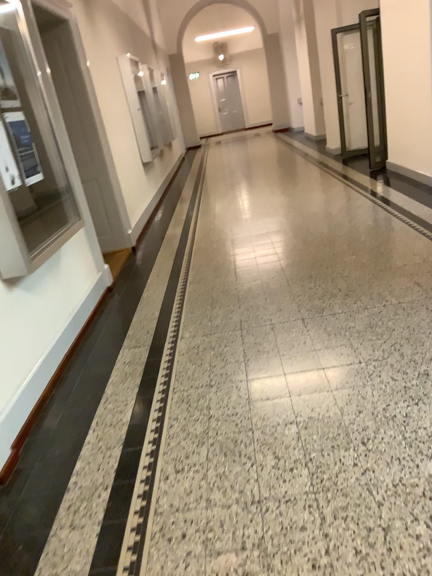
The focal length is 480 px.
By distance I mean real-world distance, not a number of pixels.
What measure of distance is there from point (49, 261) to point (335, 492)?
83.7 inches

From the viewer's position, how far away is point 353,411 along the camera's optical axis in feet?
7.05

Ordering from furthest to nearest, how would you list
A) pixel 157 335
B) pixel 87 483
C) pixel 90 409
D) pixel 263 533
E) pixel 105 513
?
1. pixel 157 335
2. pixel 90 409
3. pixel 87 483
4. pixel 105 513
5. pixel 263 533

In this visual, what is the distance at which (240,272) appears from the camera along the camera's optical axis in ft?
13.3

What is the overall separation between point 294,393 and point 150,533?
951 mm

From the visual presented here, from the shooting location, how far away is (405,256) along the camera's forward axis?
12.3ft

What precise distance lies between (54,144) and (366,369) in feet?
8.16

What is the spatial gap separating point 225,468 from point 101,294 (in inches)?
98.5

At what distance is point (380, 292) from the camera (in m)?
3.22

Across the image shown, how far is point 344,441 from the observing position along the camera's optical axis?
199 centimetres

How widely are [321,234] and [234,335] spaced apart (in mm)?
2029

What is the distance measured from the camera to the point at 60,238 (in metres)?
3.00

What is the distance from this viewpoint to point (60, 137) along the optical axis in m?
3.38

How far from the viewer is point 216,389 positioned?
2.52 metres

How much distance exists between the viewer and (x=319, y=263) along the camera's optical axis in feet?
12.9

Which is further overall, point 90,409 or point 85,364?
point 85,364

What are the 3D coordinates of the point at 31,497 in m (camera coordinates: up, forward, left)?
(-0.89, 2.02, 0.78)

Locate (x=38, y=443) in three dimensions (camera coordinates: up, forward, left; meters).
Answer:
(-0.77, 2.35, 0.87)

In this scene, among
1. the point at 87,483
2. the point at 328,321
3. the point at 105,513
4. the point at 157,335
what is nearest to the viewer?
the point at 105,513

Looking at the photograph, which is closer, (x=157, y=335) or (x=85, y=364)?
(x=85, y=364)

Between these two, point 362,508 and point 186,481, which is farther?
point 186,481

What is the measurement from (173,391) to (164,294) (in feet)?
4.88

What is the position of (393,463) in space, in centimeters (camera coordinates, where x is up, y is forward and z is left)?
(-68, 183, -67)
